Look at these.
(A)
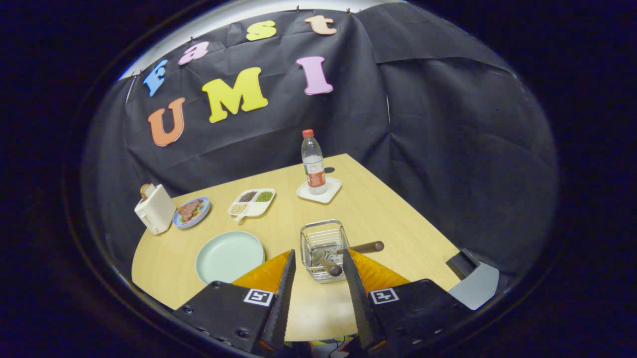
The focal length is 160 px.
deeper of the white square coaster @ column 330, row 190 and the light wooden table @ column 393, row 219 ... the white square coaster
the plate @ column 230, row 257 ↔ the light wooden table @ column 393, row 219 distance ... 43.6 cm
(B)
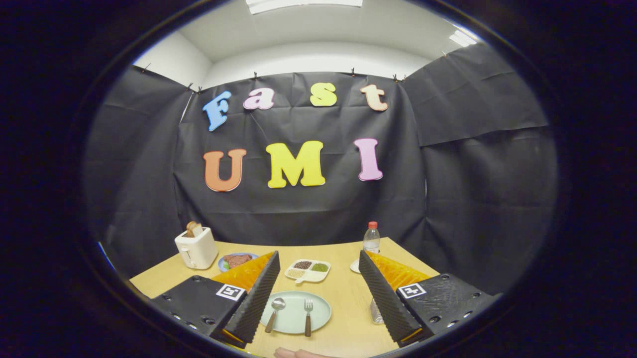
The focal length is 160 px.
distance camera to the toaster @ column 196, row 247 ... 40.6 cm
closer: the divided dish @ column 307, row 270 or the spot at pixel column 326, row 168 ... the divided dish @ column 307, row 270
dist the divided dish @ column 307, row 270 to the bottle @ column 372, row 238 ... 27.9 cm
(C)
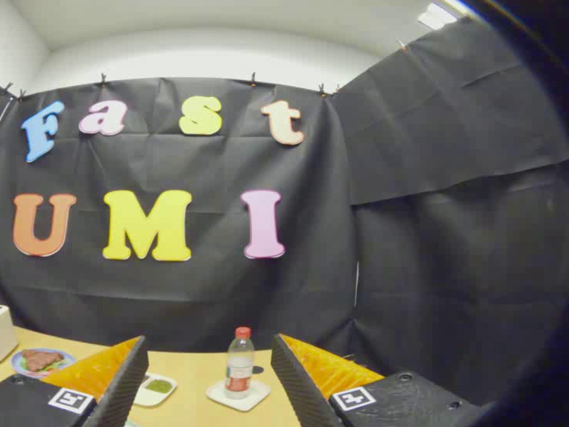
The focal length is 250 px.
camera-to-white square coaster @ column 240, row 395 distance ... 41.5 cm
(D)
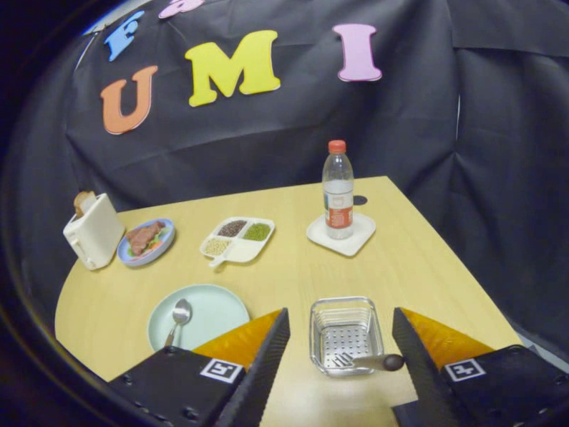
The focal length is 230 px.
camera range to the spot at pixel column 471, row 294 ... 27.3 cm
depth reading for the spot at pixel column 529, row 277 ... 43.0 cm
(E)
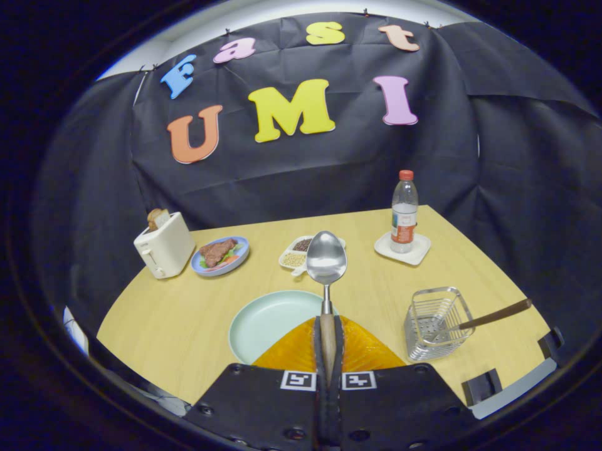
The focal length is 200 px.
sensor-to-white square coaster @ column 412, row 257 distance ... 43.5 cm
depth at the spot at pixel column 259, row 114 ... 74.8 cm
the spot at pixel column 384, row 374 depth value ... 5.3 cm
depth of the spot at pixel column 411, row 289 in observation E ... 34.8 cm
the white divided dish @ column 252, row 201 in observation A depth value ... 52.5 cm
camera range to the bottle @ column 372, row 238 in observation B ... 50.9 cm
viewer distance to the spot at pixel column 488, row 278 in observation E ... 28.8 cm
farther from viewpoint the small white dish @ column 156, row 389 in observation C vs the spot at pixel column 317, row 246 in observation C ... the spot at pixel column 317, row 246 in observation C
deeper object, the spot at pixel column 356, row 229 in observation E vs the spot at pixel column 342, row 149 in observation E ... the spot at pixel column 342, row 149 in observation E
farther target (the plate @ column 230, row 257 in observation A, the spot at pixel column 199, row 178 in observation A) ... the spot at pixel column 199, row 178 in observation A
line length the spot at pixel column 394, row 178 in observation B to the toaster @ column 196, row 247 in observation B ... 116.7 cm
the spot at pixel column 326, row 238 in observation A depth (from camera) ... 32.4 cm
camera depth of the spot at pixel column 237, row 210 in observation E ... 93.9 cm
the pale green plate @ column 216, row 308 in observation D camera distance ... 36.7 cm
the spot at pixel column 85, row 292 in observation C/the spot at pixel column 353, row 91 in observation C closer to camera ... the spot at pixel column 85, row 292 in observation C
